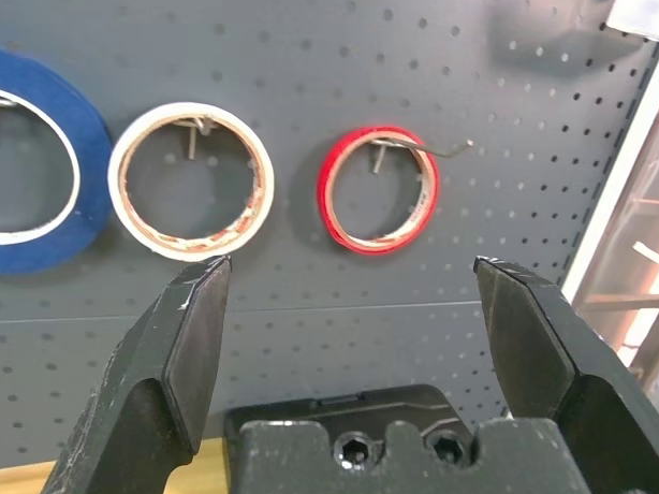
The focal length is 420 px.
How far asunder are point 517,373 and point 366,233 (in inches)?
8.55

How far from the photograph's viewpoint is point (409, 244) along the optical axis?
330 millimetres

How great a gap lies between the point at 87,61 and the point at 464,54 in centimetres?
22.8

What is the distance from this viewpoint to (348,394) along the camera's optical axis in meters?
0.370

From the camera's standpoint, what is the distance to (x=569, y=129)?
0.337 meters

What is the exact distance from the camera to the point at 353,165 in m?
0.287

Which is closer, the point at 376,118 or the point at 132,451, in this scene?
the point at 132,451

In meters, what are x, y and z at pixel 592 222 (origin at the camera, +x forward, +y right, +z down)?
(0.385, 0.238, -0.022)

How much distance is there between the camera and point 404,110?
0.284 metres

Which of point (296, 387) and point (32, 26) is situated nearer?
point (32, 26)

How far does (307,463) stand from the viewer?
0.177 feet

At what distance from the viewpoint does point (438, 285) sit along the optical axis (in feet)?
1.169

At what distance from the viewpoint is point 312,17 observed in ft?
0.797

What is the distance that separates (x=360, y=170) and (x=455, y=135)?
7.6 cm

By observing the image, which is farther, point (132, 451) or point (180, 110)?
point (180, 110)

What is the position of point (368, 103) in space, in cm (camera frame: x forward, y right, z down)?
(27.4, 2.5, -9.3)

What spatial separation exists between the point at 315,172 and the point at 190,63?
0.098 meters

